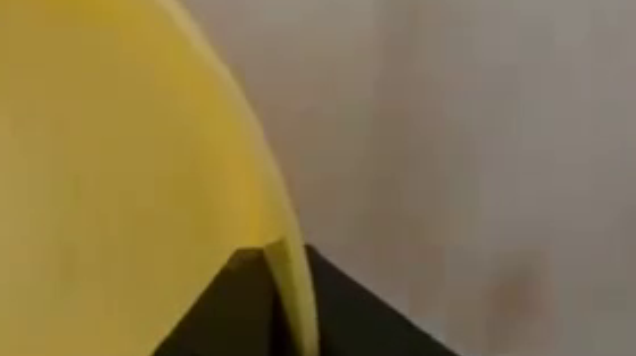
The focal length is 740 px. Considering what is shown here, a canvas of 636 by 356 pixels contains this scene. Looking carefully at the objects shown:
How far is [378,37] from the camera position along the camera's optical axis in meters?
0.13

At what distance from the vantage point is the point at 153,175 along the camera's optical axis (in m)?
0.12

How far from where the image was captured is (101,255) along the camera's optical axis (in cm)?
12.5

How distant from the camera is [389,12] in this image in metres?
0.13

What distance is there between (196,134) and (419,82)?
3.8 centimetres

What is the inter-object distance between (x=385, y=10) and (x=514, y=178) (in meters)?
0.04

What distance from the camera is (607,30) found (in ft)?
0.42

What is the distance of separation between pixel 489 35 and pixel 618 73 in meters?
0.02

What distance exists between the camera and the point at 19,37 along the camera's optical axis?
0.12m

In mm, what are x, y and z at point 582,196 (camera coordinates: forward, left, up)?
(129, -42, -3)

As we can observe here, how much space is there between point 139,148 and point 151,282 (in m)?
0.02

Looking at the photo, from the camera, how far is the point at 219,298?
0.09m

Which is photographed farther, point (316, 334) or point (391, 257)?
point (391, 257)

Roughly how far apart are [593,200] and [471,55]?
0.03 metres

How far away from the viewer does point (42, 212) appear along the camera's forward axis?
0.12 meters

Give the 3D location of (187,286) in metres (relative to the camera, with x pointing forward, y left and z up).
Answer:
(0.125, 0.023, -0.019)

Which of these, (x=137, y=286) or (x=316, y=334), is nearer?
(x=316, y=334)

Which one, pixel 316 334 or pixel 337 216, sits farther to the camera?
pixel 337 216

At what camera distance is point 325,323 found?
0.08 metres

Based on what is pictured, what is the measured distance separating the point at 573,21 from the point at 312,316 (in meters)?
0.07

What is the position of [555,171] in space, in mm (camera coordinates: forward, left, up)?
(129, -38, 1)
